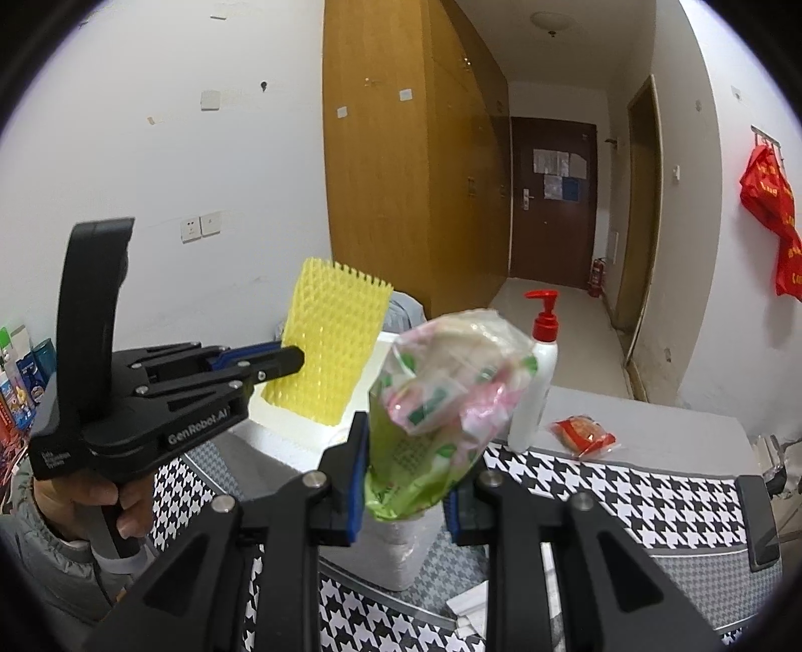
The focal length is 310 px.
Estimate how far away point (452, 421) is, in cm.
6.9
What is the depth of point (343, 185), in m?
1.411
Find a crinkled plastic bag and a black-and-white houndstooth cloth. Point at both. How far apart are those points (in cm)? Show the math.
Crinkled plastic bag: at (449, 385), depth ≈ 7.0 cm
Black-and-white houndstooth cloth: at (633, 492), depth ≈ 25.6 cm
Offset in the image plane ≈ 31.7 cm
Depth offset = 25.6 - 7.0 = 18.6 cm
Distance = sqrt(offset in the image plane^2 + depth offset^2) = sqrt(31.7^2 + 18.6^2) = 36.8 cm
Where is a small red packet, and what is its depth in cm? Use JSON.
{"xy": [583, 435], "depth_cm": 33.0}
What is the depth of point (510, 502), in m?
0.065
